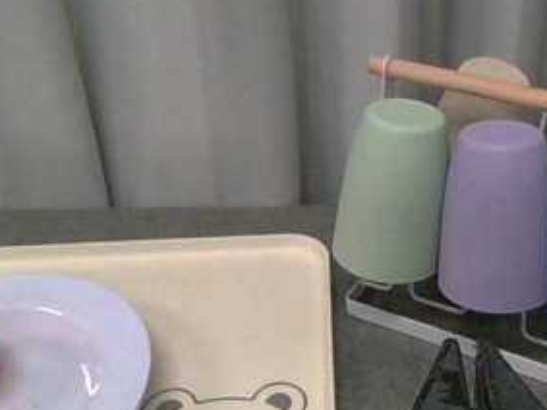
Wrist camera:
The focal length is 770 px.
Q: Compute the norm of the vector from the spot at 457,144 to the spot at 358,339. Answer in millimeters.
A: 169
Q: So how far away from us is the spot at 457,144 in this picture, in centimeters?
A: 46.7
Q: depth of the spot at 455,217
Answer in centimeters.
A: 47.1
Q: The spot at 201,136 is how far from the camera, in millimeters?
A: 688
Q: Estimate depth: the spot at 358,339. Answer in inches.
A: 21.8
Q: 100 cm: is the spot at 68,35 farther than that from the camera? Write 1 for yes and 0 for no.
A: 0
